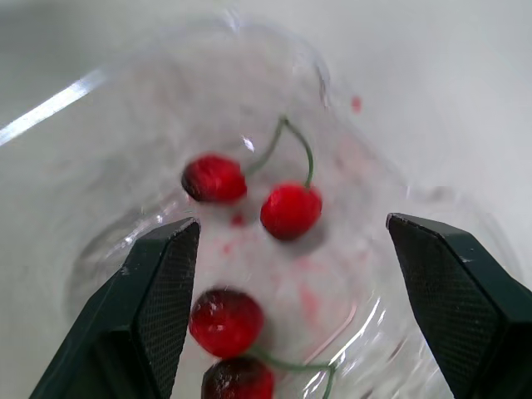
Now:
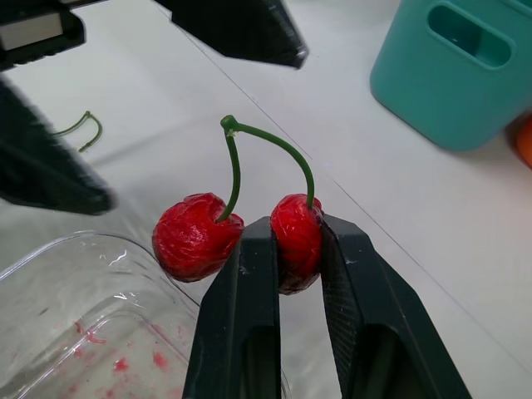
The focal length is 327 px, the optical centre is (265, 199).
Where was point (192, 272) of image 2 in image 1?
on the gripper
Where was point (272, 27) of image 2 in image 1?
moved
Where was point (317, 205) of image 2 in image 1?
on the gripper
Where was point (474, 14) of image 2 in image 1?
out of view
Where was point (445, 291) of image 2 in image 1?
out of view
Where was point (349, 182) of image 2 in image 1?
out of view
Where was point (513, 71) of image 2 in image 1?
out of view
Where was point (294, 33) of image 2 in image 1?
moved
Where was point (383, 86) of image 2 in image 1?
out of view
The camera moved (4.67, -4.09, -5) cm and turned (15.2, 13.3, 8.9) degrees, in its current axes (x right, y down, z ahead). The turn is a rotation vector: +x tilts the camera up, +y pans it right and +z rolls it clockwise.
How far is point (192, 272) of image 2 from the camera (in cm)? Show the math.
In image 1: it moves with the camera, so can't triangulate
Depth by eye ≈ 9.0 cm
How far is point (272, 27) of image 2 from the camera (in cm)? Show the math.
In image 1: it moved, so can't triangulate
Depth by eye ≈ 9.3 cm
